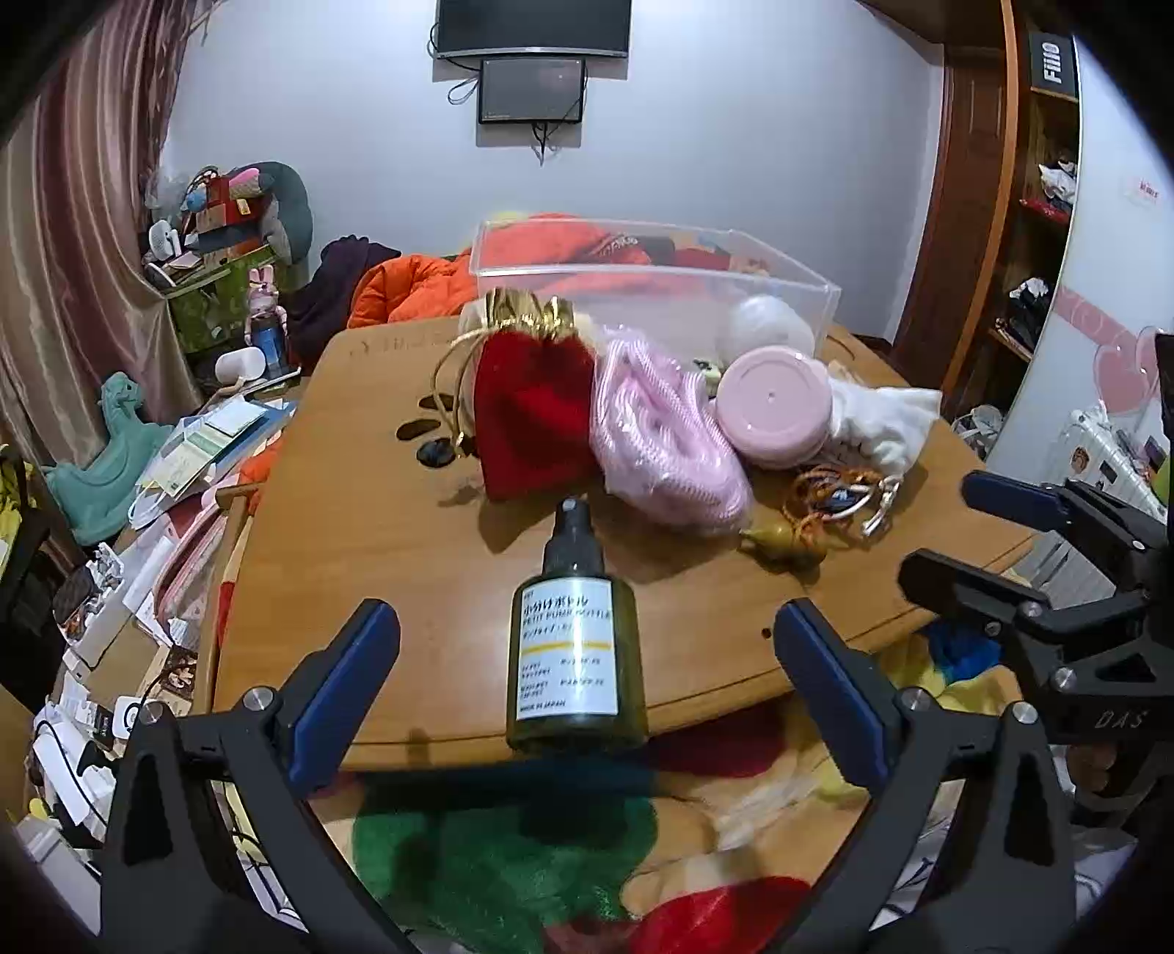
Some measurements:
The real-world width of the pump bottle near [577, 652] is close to 4 centimeters.
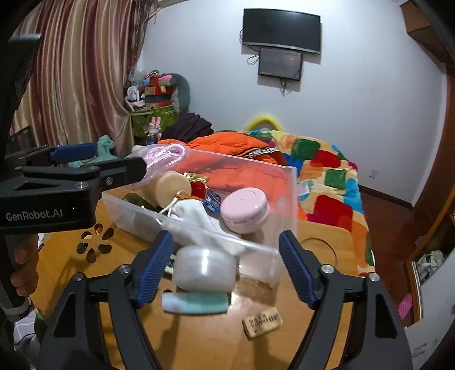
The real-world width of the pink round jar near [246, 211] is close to 6 centimeters.
